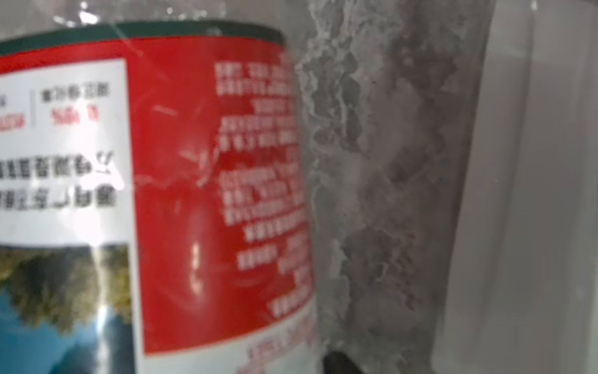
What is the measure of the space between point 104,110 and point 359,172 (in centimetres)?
8.4

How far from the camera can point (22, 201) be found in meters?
0.059

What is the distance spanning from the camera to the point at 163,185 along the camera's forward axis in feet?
0.203

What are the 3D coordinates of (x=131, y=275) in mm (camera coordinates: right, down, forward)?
(-22, 11, 61)

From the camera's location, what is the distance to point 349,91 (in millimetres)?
131

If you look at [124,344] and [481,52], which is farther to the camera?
[481,52]

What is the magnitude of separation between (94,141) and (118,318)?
0.070 feet

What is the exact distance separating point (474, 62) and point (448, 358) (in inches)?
2.73

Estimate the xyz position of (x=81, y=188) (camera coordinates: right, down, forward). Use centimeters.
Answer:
(-2.8, 0.1, 5.9)

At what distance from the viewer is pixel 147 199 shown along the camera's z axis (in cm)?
6.1

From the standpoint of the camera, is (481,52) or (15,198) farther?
(481,52)

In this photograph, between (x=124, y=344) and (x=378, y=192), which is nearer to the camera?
(x=124, y=344)

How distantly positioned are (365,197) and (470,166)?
0.090ft

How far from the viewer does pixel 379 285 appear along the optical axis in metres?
0.136

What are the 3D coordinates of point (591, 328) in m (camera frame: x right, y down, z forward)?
(0.044, 0.020, 0.100)

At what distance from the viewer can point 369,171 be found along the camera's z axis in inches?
5.26

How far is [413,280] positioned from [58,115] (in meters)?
0.103

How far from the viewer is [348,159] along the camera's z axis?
0.132 metres

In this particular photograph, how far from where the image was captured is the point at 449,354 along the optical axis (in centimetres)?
14.2

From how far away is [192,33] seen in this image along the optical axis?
63 mm

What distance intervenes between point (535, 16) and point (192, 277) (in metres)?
0.119
